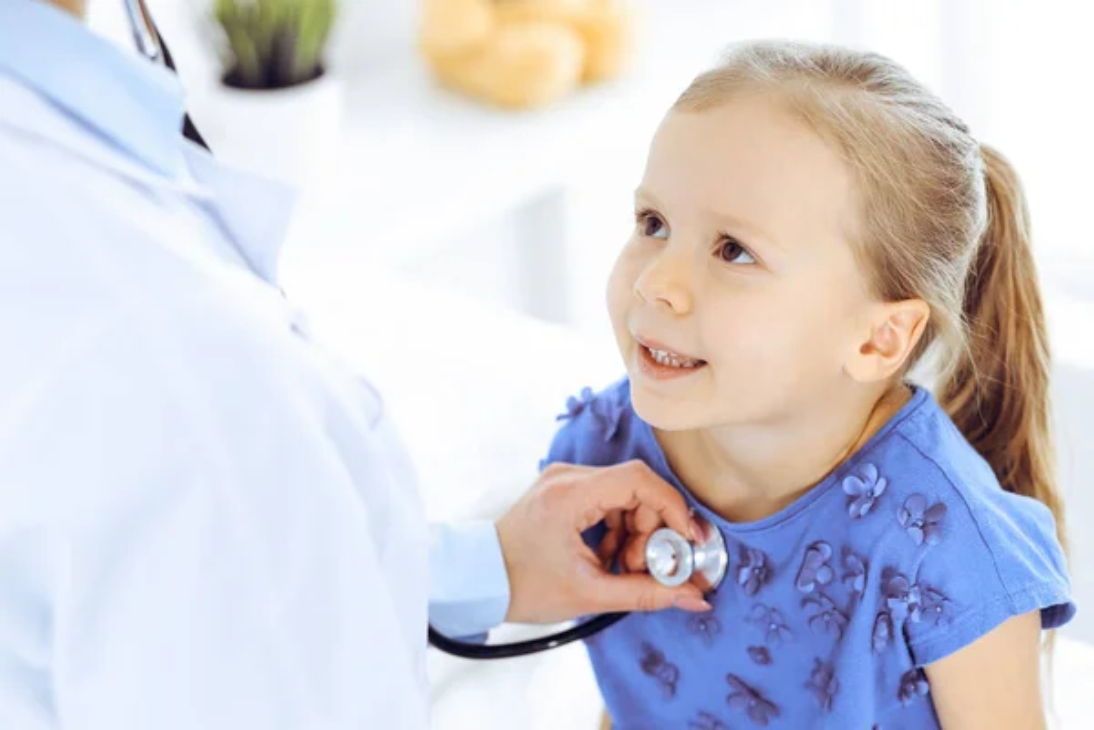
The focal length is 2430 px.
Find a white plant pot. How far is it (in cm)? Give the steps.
Position in the image: (276, 128)
Edges: (199, 125), (340, 130)
Apparent span = sqrt((340 - 199)^2 + (130 - 125)^2) = 141 px
True span: about 10.9 cm
Distance from the camera = focal length * true span / apparent span = 2430 * 10.9 / 141 = 187.9 cm
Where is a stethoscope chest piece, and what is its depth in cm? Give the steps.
Position in the image: (688, 559)
Edges: (646, 555), (728, 563)
Apparent span = sqrt((728 - 646)^2 + (563 - 555)^2) = 82 px
True span: about 4.1 cm
Distance from the camera = focal length * true span / apparent span = 2430 * 4.1 / 82 = 121.5 cm
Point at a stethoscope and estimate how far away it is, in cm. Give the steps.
Position in the image: (659, 564)
Edges: (447, 652), (724, 546)
Apparent span = sqrt((724 - 447)^2 + (652 - 546)^2) = 297 px
True span: about 14.7 cm
Distance from the camera = focal length * true span / apparent span = 2430 * 14.7 / 297 = 120.3 cm
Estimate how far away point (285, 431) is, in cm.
101.0
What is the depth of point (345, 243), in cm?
181.1
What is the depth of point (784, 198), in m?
1.100
